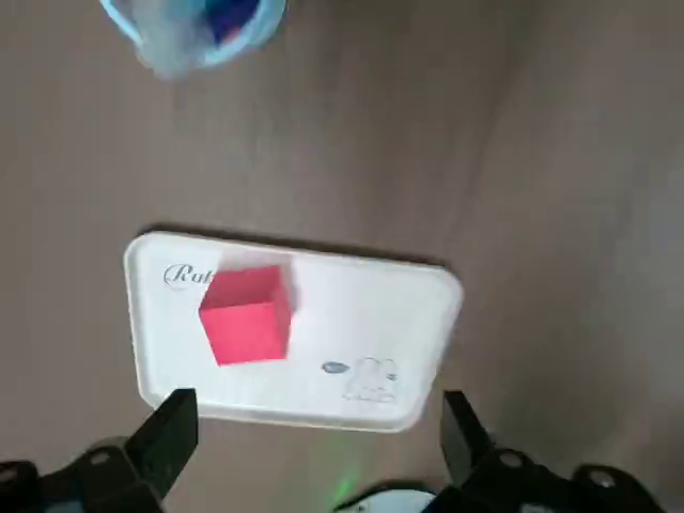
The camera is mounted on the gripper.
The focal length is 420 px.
Is it more than 30 inches from the camera to the tray @ column 375, row 321?
[1] Yes [2] No
[2]

For this image, determine the depth of the red foam block @ column 245, row 314.
[1] 6.3 inches [2] 13.6 inches [3] 29.6 inches [4] 64.4 inches
[2]

is the camera less than 19 inches away from pixel column 470, row 168
[1] Yes [2] No
[1]

Please give distance of pixel column 305, row 226 from the red foam block @ column 245, row 314.
[1] 2.2 inches [2] 3.7 inches
[2]

Is pixel column 305, row 226 less than 8.2 inches from the camera?
[1] Yes [2] No
[2]

Checking: how far is pixel column 239, row 430 from my camera right now?
[1] 31.9 inches [2] 19.6 inches [3] 84.2 inches [4] 51.8 inches
[2]

Note to self: check how much farther pixel column 202, row 495 is from the camera than pixel column 49, row 374.
[1] 2.8 inches [2] 1.8 inches [3] 4.2 inches
[3]

